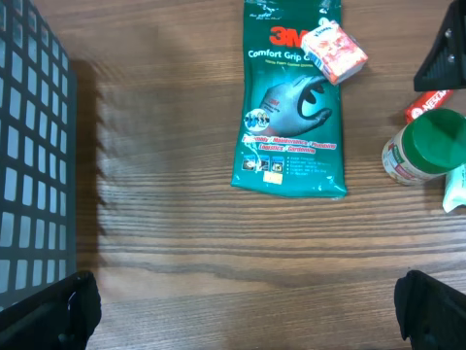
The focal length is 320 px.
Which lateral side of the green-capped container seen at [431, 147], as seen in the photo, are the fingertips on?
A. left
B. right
A. left
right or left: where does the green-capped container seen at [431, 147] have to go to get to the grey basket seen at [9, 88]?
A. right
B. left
B. left
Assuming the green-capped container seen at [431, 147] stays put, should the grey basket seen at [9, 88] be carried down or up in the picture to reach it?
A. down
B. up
A. down
